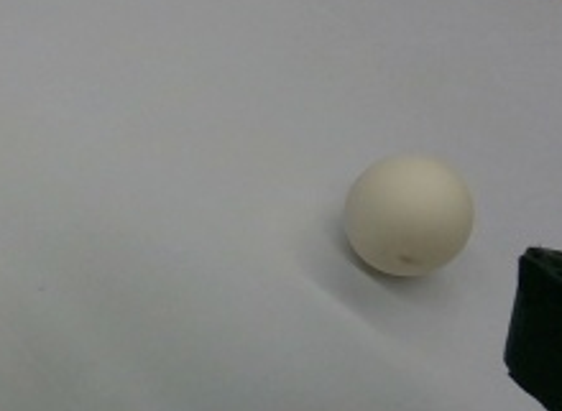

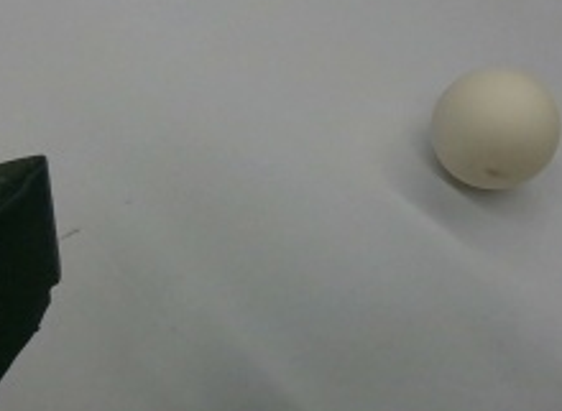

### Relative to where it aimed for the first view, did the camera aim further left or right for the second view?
left

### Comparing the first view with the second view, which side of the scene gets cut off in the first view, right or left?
left

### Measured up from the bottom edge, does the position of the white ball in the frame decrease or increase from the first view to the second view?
increase

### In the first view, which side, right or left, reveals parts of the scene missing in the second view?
right

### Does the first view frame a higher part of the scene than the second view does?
yes

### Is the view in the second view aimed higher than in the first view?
no

